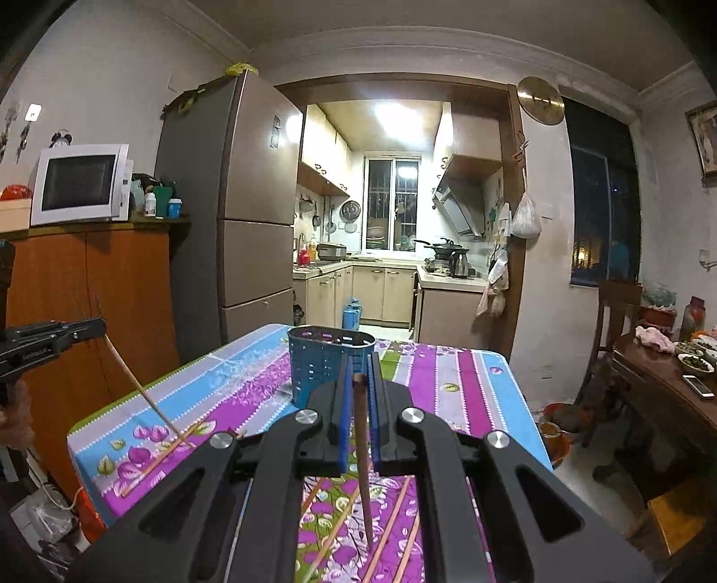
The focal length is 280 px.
The loose chopstick @ (161, 458) is at a depth of 0.28 meters.
Given the surface at (396, 373) and the surface at (538, 342), the farther one from the lens is the surface at (538, 342).
The nearer to the camera, of the surface at (413, 219) and the surface at (277, 303), is the surface at (277, 303).
The depth of the surface at (490, 269) is 1.90 meters.
